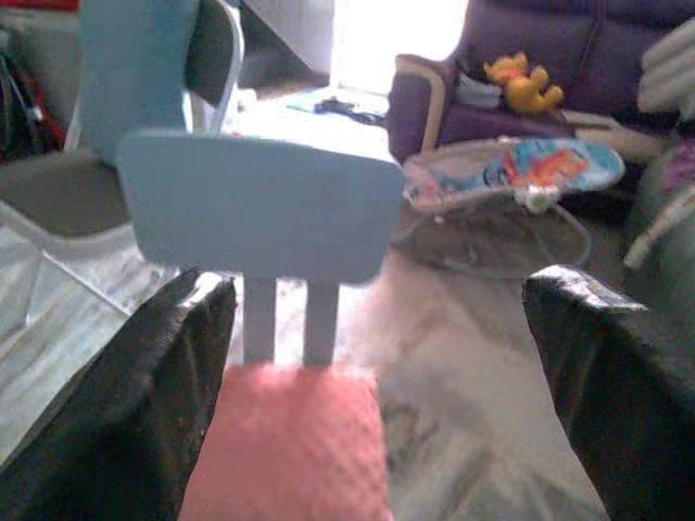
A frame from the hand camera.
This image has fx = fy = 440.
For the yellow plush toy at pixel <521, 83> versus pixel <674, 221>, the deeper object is the yellow plush toy at pixel <521, 83>.
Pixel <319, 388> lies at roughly 56.5 centimeters from the camera.
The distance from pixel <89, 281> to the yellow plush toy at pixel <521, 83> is 156.9 centimeters.
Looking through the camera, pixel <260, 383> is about 55.7 centimeters away.
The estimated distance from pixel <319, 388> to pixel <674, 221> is 93.6 centimeters.
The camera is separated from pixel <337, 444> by 50.3 centimeters.
